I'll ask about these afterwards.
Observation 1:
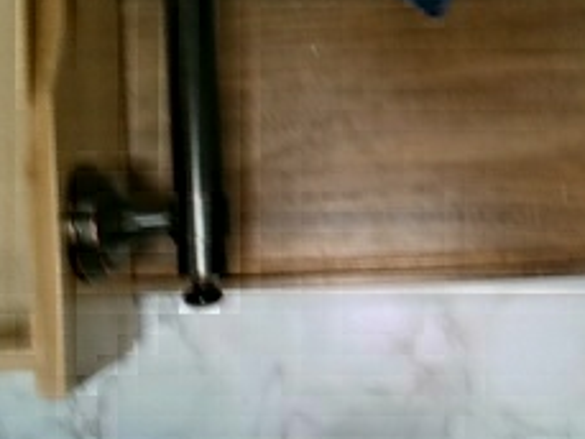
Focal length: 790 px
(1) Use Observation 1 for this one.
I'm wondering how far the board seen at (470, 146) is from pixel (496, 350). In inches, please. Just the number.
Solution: 4.3
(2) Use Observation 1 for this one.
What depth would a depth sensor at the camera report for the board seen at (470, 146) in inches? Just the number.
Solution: 15.5
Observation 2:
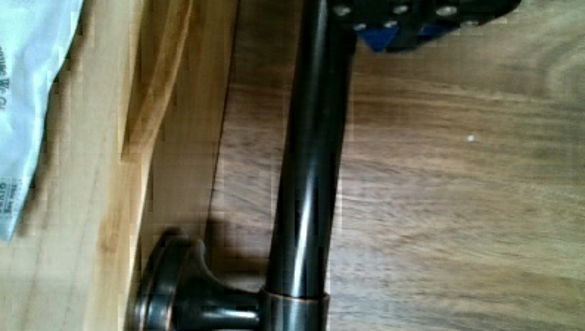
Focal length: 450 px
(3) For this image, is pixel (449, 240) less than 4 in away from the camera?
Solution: Nope
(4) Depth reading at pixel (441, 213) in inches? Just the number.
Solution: 8.9
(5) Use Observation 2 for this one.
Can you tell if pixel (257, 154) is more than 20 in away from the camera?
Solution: Nope
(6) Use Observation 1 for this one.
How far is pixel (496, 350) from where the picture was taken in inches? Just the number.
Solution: 16.1
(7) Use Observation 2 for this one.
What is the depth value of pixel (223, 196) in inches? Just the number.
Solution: 9.2
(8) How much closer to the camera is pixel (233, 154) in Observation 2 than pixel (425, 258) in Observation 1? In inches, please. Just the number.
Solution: 6.5
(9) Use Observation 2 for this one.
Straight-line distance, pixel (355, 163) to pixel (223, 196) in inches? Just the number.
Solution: 2.7
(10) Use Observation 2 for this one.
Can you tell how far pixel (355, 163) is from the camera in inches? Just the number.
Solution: 9.0
